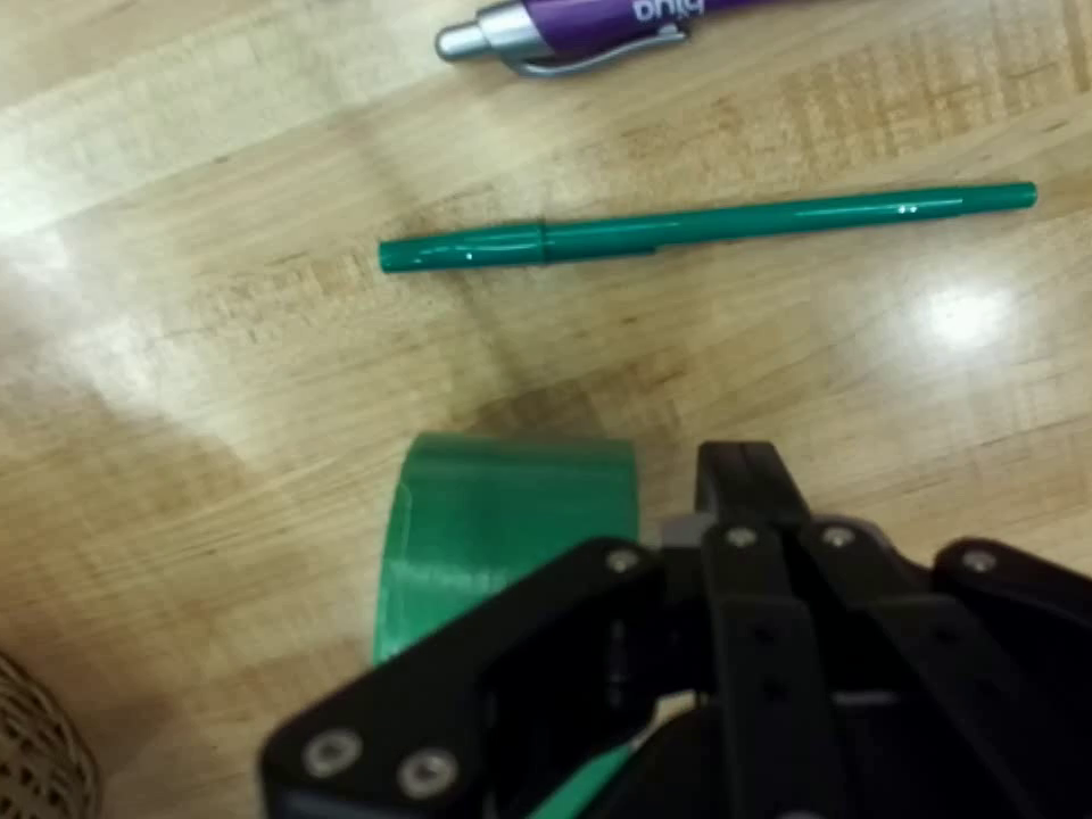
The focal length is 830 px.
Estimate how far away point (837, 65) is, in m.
0.191
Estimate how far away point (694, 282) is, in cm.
20.9
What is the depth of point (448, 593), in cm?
15.7
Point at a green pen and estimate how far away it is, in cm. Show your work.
Position in the image: (706, 226)
Endpoints: (377, 257), (1037, 199)
Size in the image = √((1037 − 377)² + (257 − 199)²) = 663 px
True size ≈ 15.6 cm
Depth = focal length × true size ÷ size in the image = 830 × 15.6 ÷ 663 = 19.5 cm
